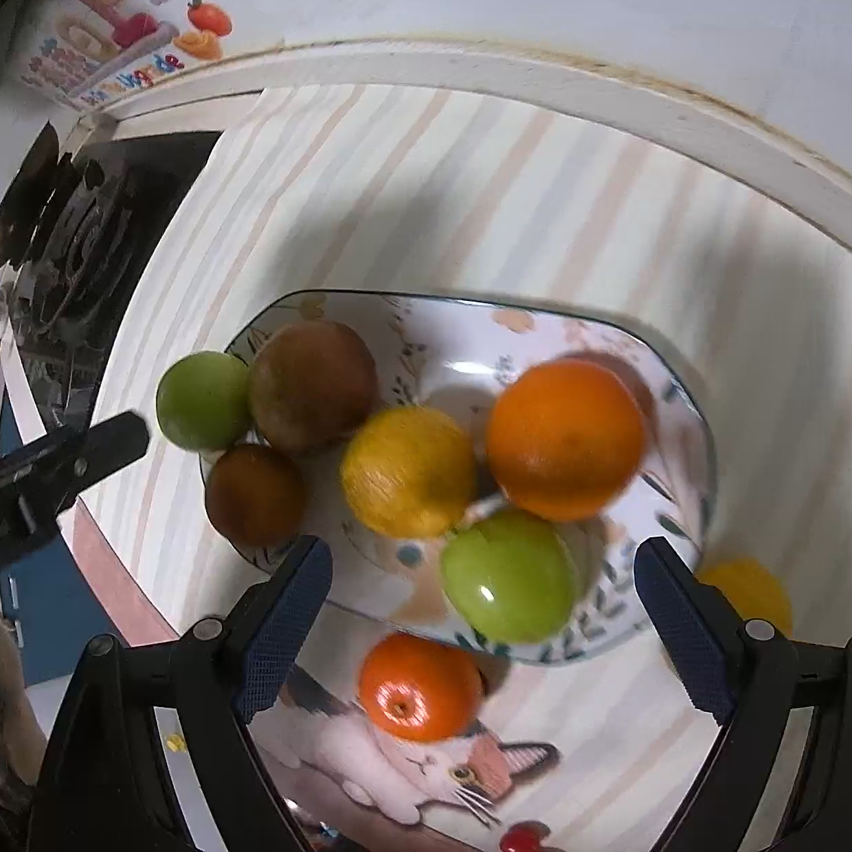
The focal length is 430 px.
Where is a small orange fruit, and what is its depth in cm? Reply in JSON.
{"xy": [420, 688], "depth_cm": 16.5}
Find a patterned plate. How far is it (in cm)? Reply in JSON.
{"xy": [416, 301], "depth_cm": 19.9}
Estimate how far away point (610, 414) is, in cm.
15.0
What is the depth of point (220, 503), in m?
0.176
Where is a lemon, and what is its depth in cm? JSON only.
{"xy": [409, 471], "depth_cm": 15.9}
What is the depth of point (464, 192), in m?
0.229
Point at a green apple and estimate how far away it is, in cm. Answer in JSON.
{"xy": [509, 585], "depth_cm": 15.0}
